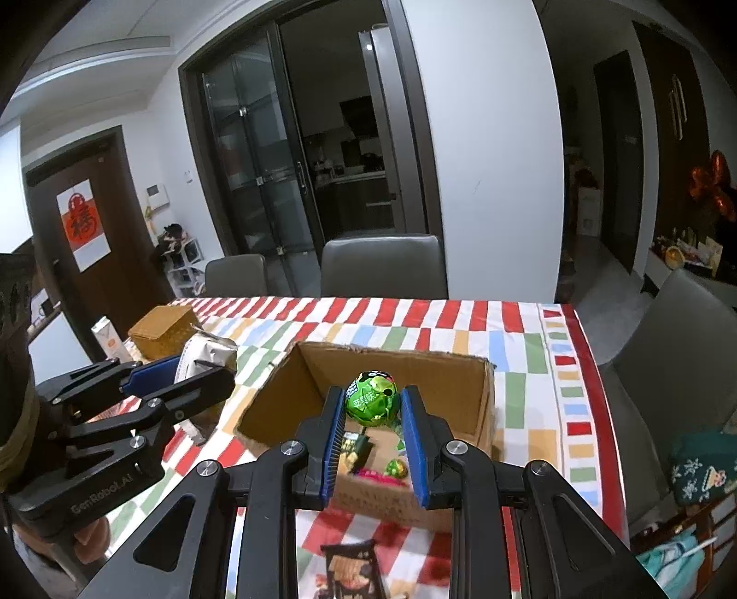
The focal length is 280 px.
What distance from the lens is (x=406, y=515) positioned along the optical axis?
0.722 ft

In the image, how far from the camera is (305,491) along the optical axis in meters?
0.065

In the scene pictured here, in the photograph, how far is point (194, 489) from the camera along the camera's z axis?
0.055m

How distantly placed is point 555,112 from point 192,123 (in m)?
2.167

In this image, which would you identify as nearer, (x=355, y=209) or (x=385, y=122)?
(x=385, y=122)

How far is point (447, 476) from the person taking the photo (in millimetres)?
71

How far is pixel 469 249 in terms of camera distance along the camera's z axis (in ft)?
4.350

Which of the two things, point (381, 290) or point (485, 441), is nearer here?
point (485, 441)

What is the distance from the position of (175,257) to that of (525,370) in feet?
7.855

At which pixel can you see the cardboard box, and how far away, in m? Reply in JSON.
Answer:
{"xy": [465, 391], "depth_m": 0.303}

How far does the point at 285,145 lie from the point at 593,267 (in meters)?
2.691

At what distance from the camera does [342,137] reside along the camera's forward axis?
3219mm

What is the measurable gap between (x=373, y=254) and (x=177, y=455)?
702 mm

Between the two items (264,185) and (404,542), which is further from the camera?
(264,185)

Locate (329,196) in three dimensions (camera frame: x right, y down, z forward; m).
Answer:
(-0.550, -1.543, 3.387)

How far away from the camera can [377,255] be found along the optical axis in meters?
0.798

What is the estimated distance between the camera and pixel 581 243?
2.475 meters

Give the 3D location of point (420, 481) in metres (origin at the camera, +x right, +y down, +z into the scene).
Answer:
(0.014, 0.047, 0.071)
